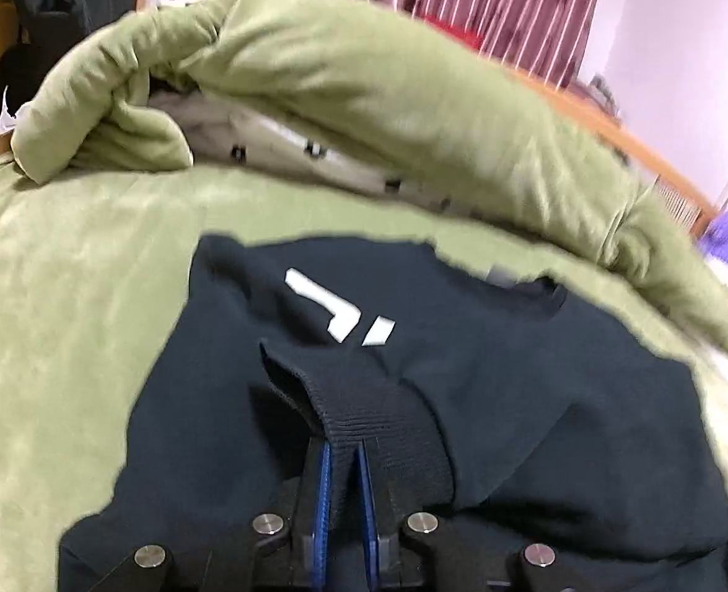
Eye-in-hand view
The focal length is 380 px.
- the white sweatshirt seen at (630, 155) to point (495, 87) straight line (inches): not in frame
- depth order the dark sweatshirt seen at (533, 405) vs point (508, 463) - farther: dark sweatshirt seen at (533, 405)
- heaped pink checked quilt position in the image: not in this picture
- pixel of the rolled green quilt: (347, 83)
